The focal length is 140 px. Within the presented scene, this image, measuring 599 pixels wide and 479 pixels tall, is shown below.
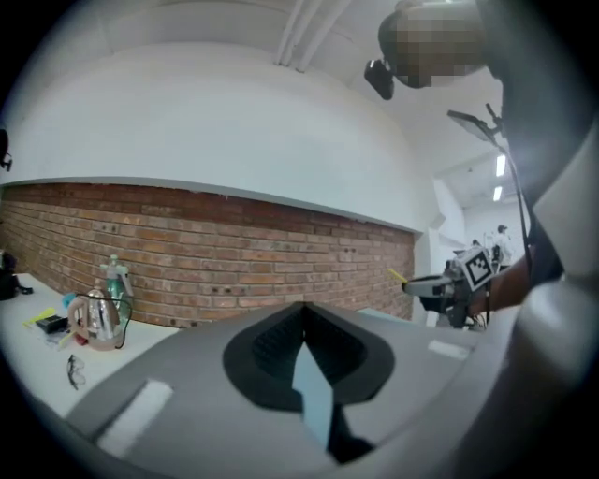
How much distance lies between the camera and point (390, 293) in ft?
3.564

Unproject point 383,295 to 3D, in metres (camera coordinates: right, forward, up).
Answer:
(0.702, 1.035, -0.501)

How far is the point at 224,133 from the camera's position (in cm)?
53.4

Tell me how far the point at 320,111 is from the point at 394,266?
4.649ft

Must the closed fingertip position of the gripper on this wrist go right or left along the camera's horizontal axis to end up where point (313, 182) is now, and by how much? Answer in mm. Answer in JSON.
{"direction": "right", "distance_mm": 62}

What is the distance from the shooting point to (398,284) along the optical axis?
45.46 inches

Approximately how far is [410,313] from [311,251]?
4.920 feet

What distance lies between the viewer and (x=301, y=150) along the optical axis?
69.7cm

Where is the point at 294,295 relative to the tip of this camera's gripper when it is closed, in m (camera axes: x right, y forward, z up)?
(-0.034, 0.612, -0.266)

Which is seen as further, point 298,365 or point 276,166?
point 276,166

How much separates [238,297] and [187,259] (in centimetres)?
29.1

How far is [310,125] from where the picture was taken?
2.466ft

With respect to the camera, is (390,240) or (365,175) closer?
(365,175)

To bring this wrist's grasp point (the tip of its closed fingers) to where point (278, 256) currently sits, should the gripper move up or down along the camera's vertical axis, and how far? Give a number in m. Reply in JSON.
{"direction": "down", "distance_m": 0.056}

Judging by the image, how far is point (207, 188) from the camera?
53.0cm

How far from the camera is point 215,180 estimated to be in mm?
507

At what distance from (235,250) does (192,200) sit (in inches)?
12.59

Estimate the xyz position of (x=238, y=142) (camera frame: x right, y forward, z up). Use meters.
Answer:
(-0.283, 0.559, 0.431)

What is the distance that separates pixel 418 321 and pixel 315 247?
1591mm

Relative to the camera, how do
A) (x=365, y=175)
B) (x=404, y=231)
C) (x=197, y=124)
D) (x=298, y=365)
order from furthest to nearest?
(x=404, y=231), (x=365, y=175), (x=197, y=124), (x=298, y=365)

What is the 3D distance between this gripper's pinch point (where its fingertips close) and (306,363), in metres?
0.485

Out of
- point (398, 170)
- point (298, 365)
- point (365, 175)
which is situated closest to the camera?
point (298, 365)

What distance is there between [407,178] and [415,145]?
0.708 m

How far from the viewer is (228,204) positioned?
644mm

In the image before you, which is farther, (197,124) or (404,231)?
(404,231)

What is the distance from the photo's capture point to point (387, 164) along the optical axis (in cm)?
108.1

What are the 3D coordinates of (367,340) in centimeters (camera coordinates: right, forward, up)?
(2.9, 4.9, -4.5)
